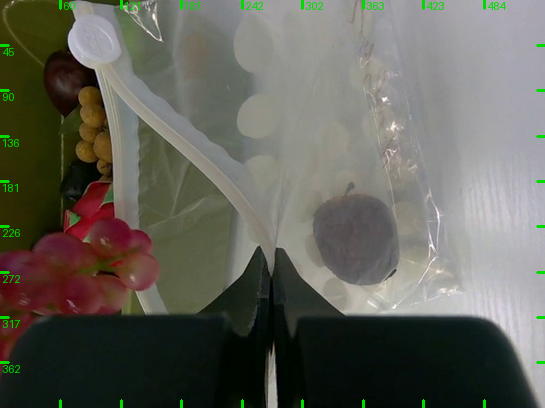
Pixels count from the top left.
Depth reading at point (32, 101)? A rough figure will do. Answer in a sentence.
Looking through the camera, point (32, 101) is about 413 millimeters away.

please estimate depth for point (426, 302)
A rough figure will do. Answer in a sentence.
The picture puts point (426, 302) at a depth of 305 millimeters.

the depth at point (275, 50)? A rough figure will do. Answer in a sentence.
The camera depth at point (275, 50) is 300 millimeters.

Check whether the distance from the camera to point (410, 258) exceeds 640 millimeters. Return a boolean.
False

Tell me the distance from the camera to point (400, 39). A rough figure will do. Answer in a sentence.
Point (400, 39) has a depth from the camera of 296 millimeters.

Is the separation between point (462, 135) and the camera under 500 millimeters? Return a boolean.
True

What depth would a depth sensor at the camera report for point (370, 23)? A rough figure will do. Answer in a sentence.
Point (370, 23) sits 301 millimeters from the camera.

